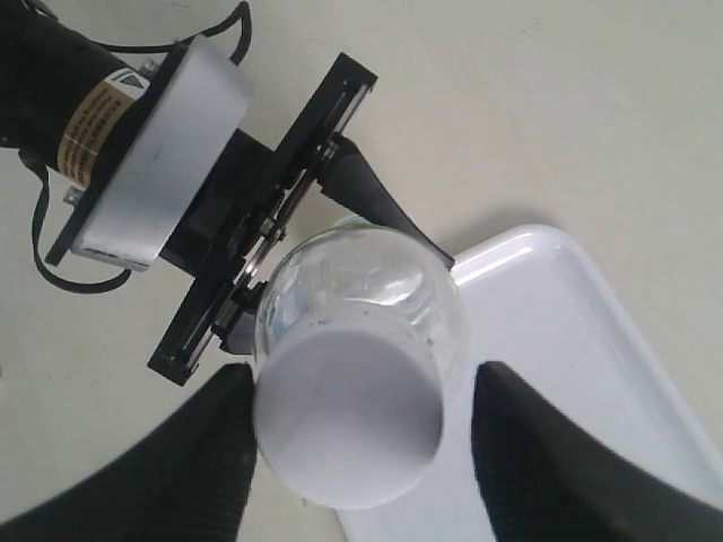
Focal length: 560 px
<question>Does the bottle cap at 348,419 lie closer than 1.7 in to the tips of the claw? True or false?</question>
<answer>True</answer>
